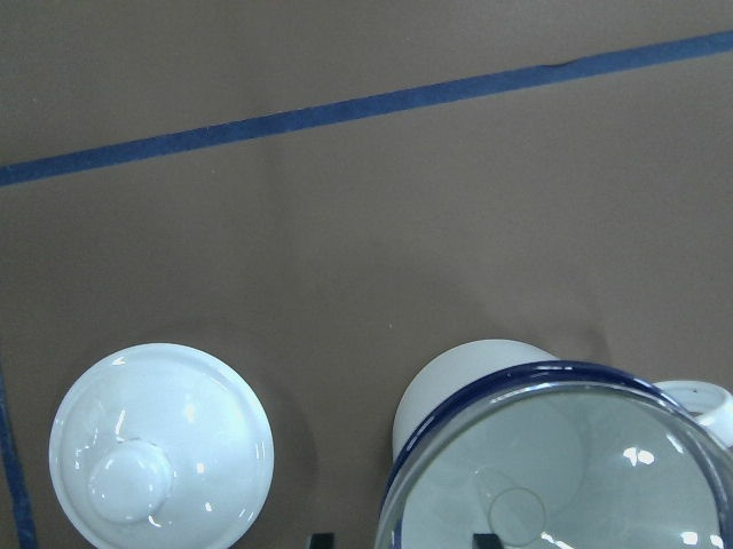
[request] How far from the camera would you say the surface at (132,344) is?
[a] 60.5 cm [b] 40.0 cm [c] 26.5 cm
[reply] [c] 26.5 cm
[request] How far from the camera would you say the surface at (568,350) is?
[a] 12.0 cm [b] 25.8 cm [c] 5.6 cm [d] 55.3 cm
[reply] [b] 25.8 cm
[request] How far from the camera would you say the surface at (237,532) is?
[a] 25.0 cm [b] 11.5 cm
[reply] [a] 25.0 cm
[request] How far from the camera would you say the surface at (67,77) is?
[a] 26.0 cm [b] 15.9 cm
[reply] [a] 26.0 cm
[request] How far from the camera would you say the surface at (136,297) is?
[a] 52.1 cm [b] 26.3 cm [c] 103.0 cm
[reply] [b] 26.3 cm
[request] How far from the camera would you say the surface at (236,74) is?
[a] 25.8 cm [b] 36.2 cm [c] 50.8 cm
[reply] [a] 25.8 cm
